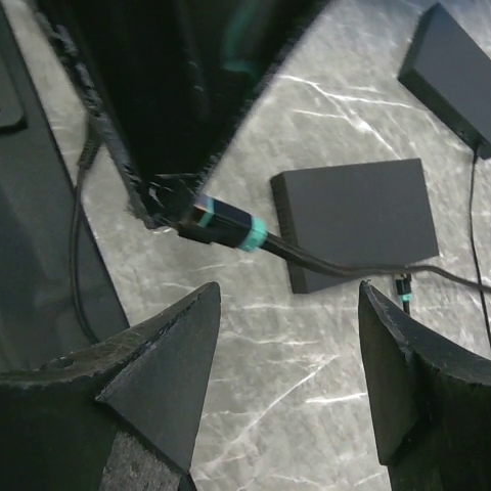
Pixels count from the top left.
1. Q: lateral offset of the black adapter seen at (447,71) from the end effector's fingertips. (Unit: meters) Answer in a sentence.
To line the gripper up with the black adapter seen at (447,71), it needs to move 0.160 m to the right.
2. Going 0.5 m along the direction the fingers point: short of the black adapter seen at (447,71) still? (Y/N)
N
